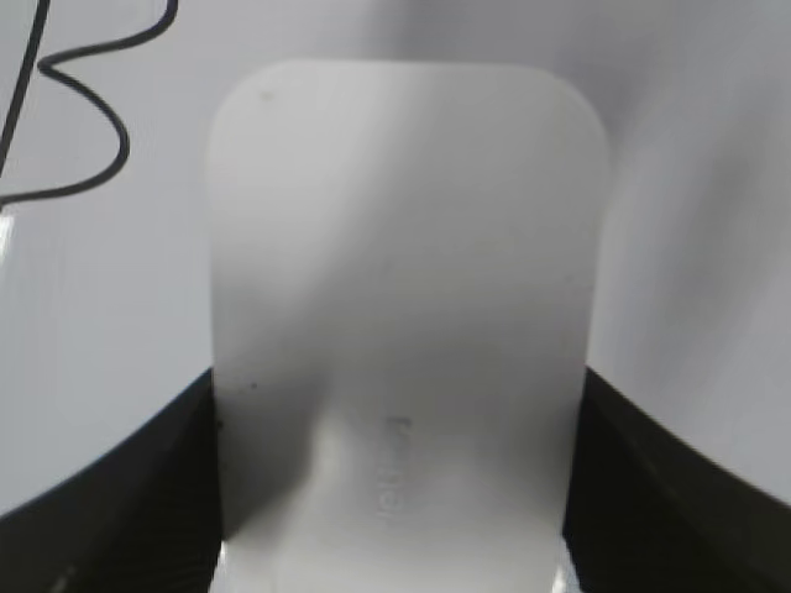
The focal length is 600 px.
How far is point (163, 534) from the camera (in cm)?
7.8
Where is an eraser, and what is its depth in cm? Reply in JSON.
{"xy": [402, 321], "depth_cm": 9.6}
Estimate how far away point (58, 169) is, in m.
0.216
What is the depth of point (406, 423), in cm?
9.9
